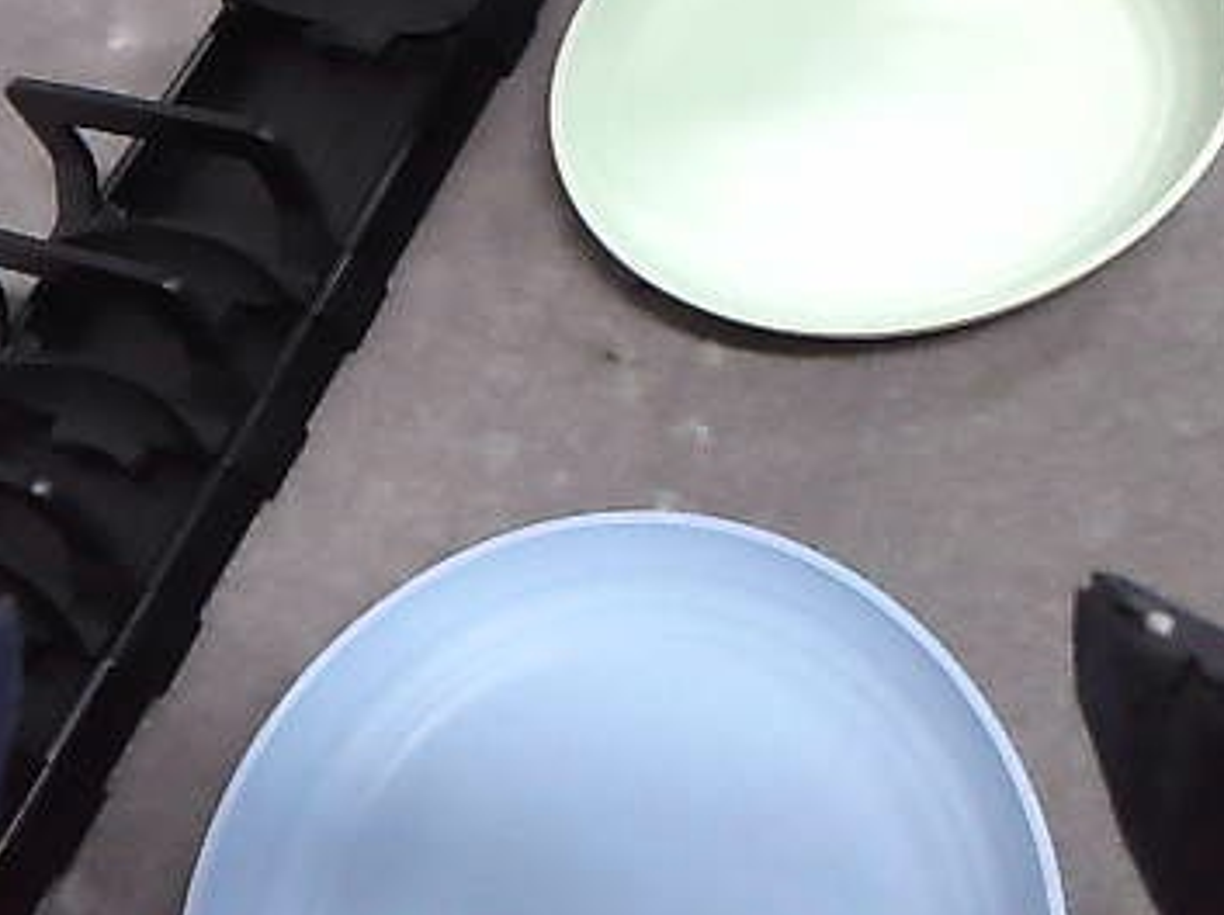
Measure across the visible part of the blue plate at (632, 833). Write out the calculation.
Real size: about 19.3 cm
Opposite edges: (209, 830), (1045, 830)
Size in pixels = 1045 - 209 = 836 px
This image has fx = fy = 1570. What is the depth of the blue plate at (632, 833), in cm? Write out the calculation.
Distance from the camera = focal length * real size / size in pixels = 1570 * 19.3 / 836 = 36.2 cm
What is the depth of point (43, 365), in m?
0.48
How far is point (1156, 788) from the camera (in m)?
0.11
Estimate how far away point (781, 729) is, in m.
0.37
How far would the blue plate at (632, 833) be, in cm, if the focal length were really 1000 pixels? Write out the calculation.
Distance from the camera = focal length * real size / size in pixels = 1000 * 19.3 / 836 = 23.1 cm
